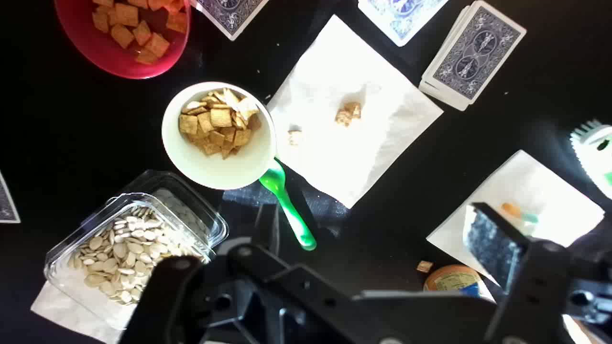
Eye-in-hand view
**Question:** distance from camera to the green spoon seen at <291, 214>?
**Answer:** Roughly 0.458 m.

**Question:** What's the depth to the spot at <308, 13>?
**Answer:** Roughly 0.360 m.

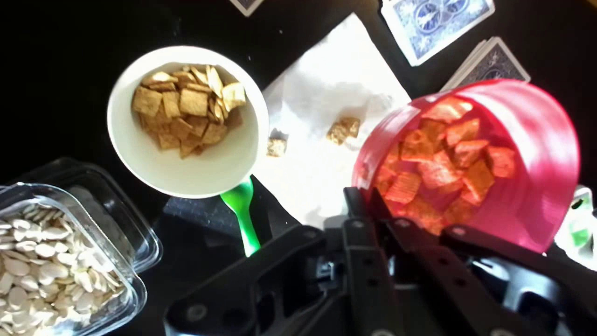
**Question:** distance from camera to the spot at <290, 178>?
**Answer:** Roughly 0.349 m.

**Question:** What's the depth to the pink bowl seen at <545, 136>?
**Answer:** Roughly 0.169 m.

